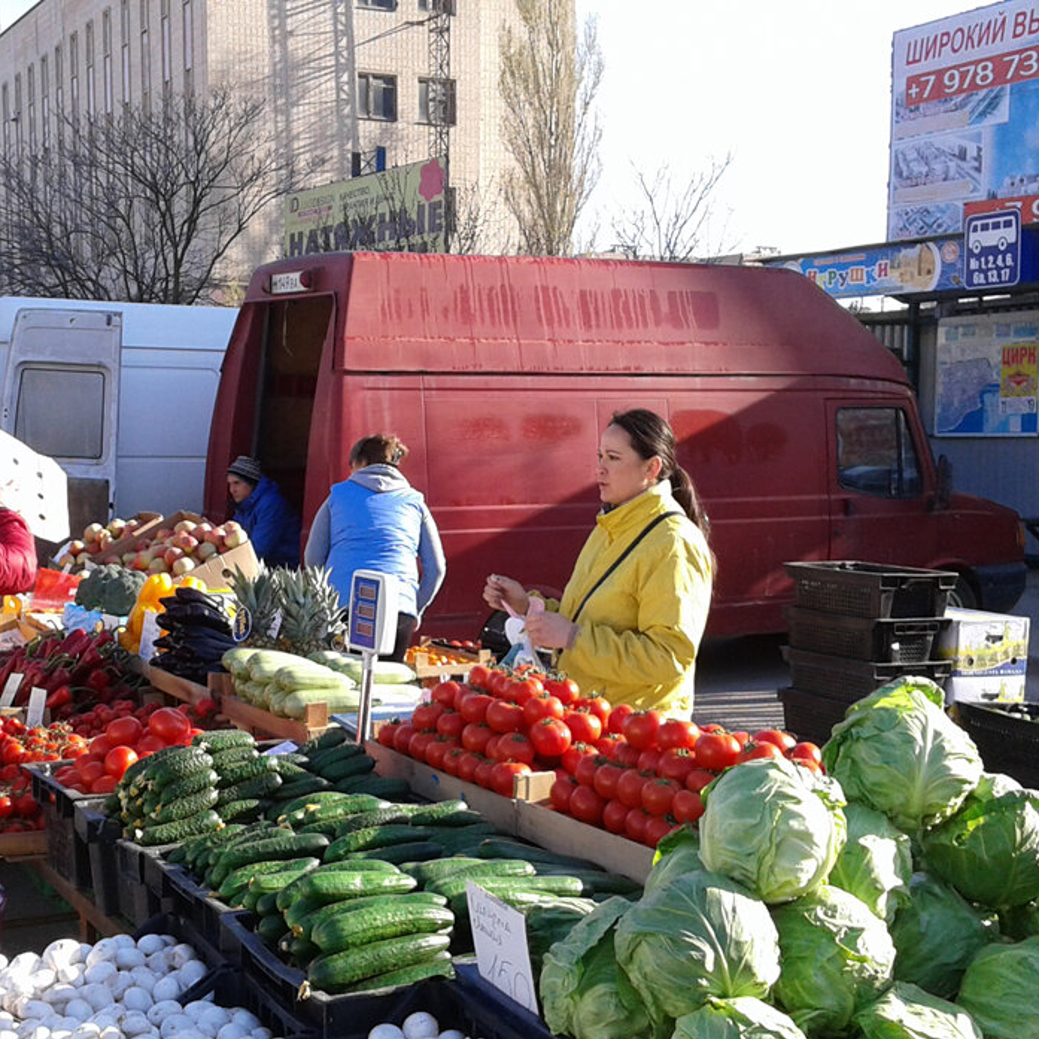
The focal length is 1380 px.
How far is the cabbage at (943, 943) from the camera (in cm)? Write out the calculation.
Edges: (950, 887), (896, 979)
Real size ≈ 20.1 cm
Apparent size = sqrt((950 - 896)^2 + (979 - 887)^2) = 107 px
Depth = focal length * real size / apparent size = 1380 * 20.1 / 107 = 259.2 cm
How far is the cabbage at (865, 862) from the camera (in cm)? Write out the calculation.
Edges: (849, 803), (892, 922)
Real size ≈ 23.2 cm
Apparent size = sqrt((892 - 849)^2 + (922 - 803)^2) = 127 px
Depth = focal length * real size / apparent size = 1380 * 23.2 / 127 = 252.1 cm
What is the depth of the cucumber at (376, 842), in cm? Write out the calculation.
Edges: (322, 857), (432, 831)
Real size ≈ 30.4 cm
Apparent size = sqrt((432 - 322)^2 + (857 - 831)^2) = 113 px
Depth = focal length * real size / apparent size = 1380 * 30.4 / 113 = 371.3 cm
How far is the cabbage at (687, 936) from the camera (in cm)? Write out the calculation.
Edges: (613, 942), (778, 942)
Real size ≈ 27.2 cm
Apparent size = 778 - 613 = 165 px
Depth = focal length * real size / apparent size = 1380 * 27.2 / 165 = 227.5 cm
